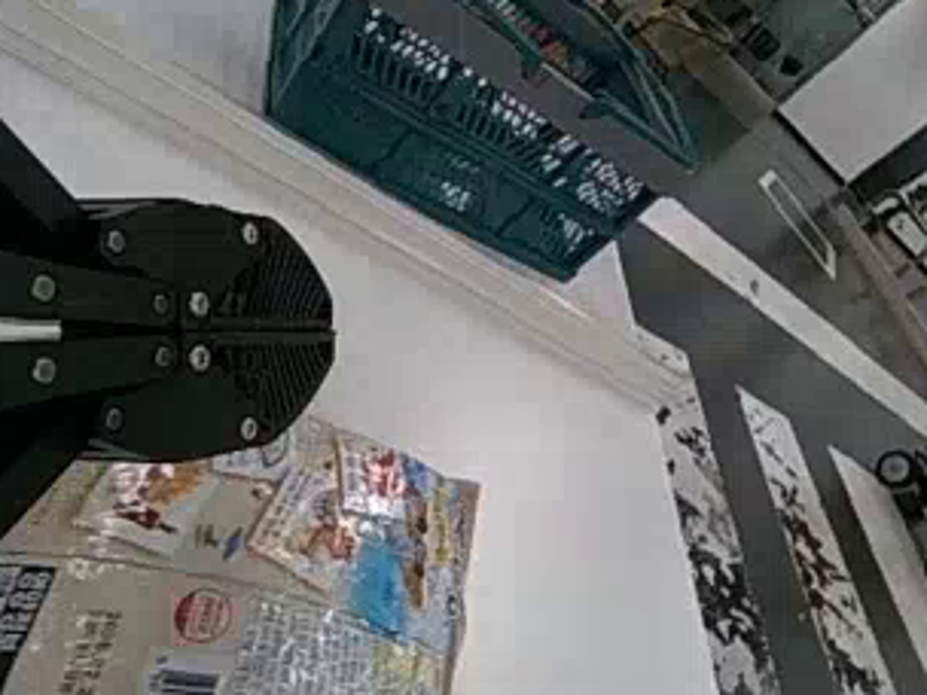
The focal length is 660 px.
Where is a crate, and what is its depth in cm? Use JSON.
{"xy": [373, 92], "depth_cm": 43.3}
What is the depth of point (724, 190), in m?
4.778
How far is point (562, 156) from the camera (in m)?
0.514
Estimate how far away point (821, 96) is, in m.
8.894
